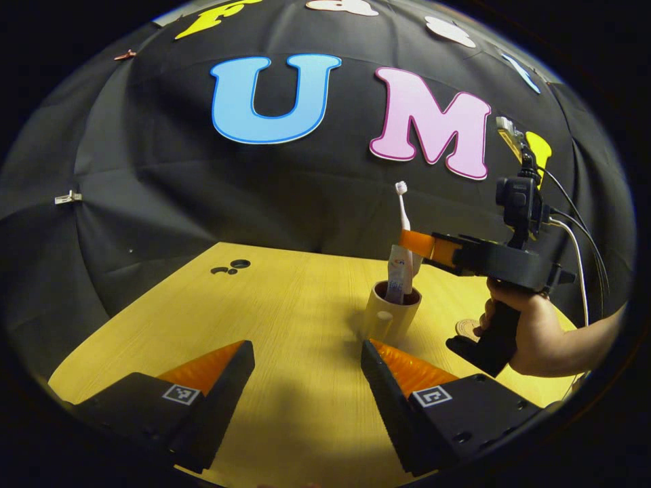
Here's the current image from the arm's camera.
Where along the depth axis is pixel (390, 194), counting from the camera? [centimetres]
50.6 centimetres
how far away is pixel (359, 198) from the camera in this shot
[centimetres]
51.4 centimetres
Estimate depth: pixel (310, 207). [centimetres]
53.3 centimetres
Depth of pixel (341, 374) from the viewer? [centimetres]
23.0 centimetres
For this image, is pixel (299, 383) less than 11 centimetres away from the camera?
no
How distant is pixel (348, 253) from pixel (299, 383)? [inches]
16.9 inches
